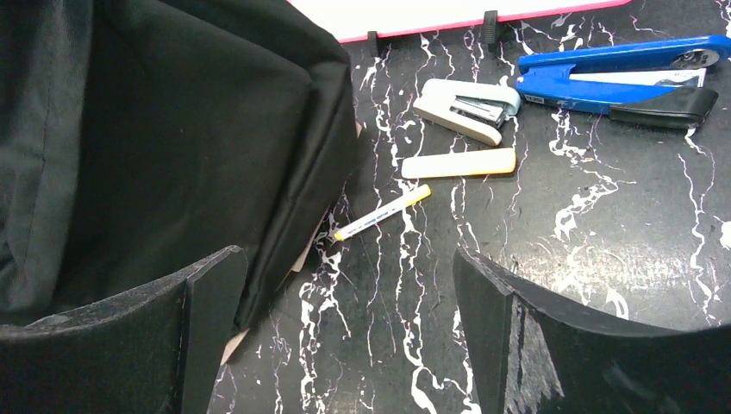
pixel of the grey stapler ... (470, 103)
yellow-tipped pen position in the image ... (384, 211)
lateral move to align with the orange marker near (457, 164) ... 0.10 m right
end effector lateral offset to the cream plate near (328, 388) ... No cream plate visible
